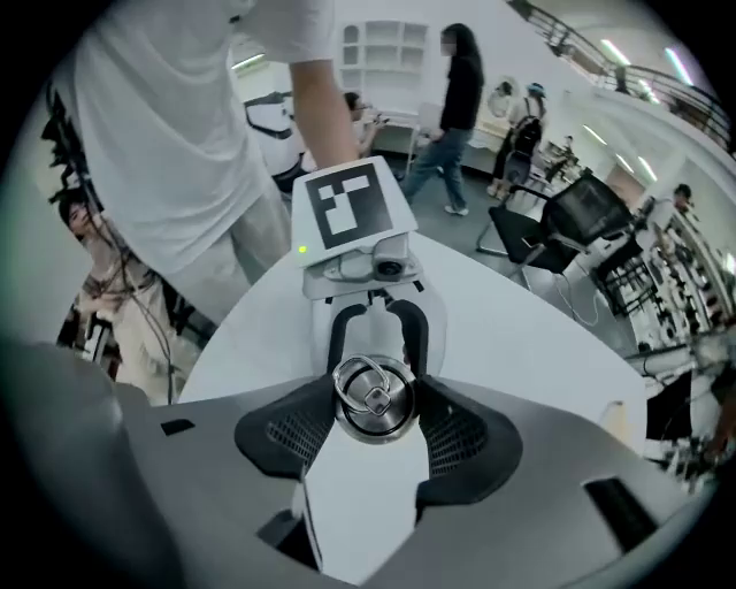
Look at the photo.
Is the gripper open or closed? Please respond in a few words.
Closed around an object.
By how much does the camera's distance to the surface at <297, 295> exceed its distance to the surface at <319, 206>?
17.4 centimetres
Is the surface at <298, 448> nearer the camera than the surface at <452, 357>, or is it the reverse?
The surface at <298, 448>
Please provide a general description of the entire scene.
The photo is a wide fisheye view of a bright indoor workspace, with a gripper holding a round metallic object with a ring on top above a white table. A person in a white shirt stands close by, and another device bearing a black-and-white marker faces the gripper. Several other people, a black office chair and white shelves appear in the background.
Which object, the surface at <475, 366> or the surface at <347, 214>, has more distance to the camera?
The surface at <475, 366>
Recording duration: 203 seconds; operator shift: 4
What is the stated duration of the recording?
The stated duration of the recording is 203 seconds.
Out of the lid at <375, 397> and the surface at <499, 250>, which one is the farther away?
The surface at <499, 250>
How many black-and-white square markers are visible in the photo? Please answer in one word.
One
